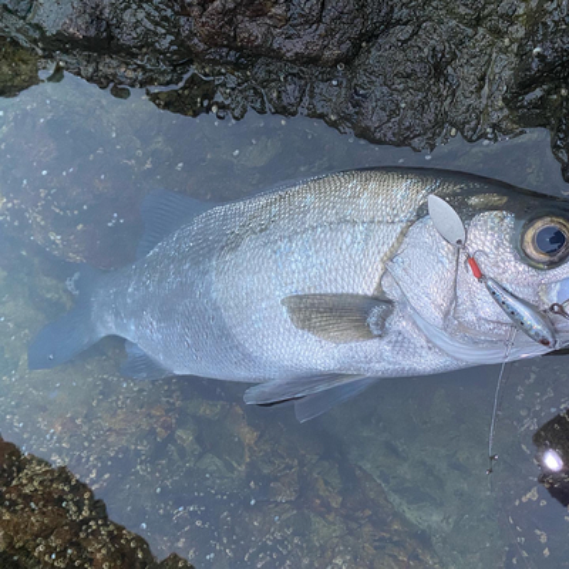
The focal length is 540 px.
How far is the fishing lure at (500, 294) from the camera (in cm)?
35.8
